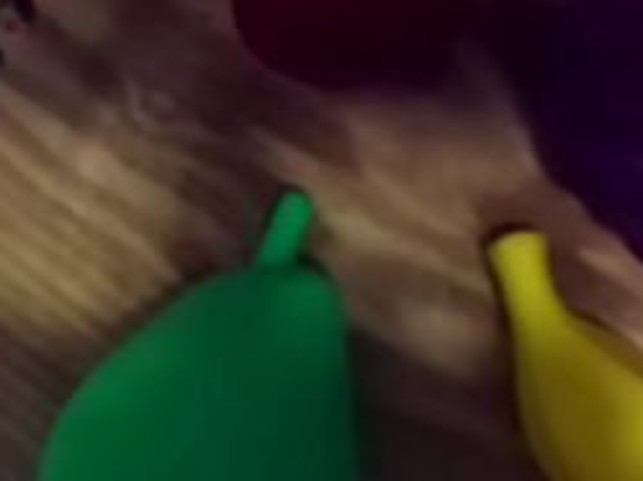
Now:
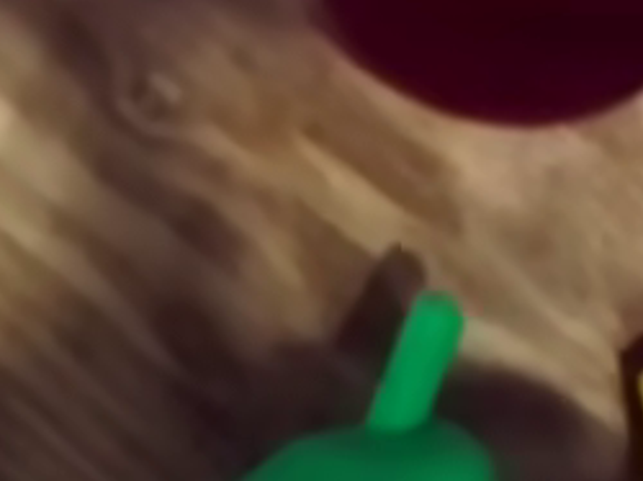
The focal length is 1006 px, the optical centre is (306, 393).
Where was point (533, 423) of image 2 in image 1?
[428, 297]
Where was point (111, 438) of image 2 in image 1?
hidden
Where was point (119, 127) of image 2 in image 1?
[134, 129]
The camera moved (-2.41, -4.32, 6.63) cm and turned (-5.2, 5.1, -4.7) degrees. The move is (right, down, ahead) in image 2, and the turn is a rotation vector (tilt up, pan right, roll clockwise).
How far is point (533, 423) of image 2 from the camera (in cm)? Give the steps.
In image 1: (428, 297)
Lens distortion: small
Corrected for the turn = (428, 297) rotated by (5.2, -5.1, 4.7) degrees = (350, 212)
Disparity in y = 212 - 423 = -211 px
Pixels from centre = 212 - 393 = -181 px
Depth = (focal length * move down - pixels from centre * move ahead) / disparity = (1006 * (-4.32) - (-181) * 6.63) / (-211) = (-4345.92 - (-1200.03)) / (-211) = -3145.89 / (-211) = 14.9 cm
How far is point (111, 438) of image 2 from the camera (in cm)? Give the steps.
In image 1: hidden, so can't triangulate
Depth by eye ~ 14.9 cm
